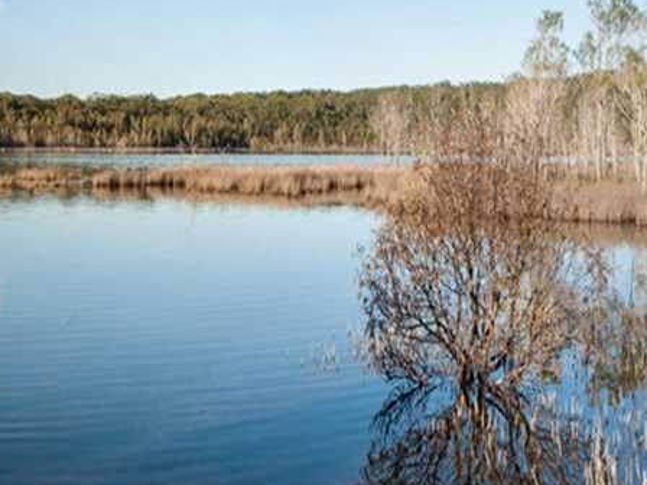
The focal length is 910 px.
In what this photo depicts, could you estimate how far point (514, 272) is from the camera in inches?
398

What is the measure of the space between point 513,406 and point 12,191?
42486 mm

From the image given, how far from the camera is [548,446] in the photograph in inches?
342

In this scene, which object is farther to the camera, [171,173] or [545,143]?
[171,173]

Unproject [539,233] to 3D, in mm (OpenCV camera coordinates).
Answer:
(2402, -102, 10203)

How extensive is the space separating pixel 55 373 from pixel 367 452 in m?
4.41

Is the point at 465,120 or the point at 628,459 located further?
the point at 465,120

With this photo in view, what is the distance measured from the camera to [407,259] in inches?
411

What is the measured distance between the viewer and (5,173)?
61960mm

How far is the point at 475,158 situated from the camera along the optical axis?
405 inches

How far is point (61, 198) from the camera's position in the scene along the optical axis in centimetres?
4340

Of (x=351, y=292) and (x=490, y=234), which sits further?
(x=351, y=292)

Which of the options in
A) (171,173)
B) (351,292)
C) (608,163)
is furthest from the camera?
(608,163)

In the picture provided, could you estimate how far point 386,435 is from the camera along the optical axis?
9041mm

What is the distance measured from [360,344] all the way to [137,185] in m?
43.3

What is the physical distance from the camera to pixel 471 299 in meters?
10.3

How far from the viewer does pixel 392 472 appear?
7.97 metres

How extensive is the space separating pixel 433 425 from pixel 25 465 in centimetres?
402

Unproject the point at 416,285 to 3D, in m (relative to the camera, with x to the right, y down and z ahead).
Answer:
(1.06, 0.49, 10.42)

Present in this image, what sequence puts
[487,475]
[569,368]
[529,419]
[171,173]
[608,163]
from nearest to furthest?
1. [487,475]
2. [529,419]
3. [569,368]
4. [171,173]
5. [608,163]

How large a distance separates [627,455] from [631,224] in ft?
86.2

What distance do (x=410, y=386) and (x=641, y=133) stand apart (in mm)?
41532

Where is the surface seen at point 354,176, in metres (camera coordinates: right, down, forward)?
(1.97, -4.17, 58.34)
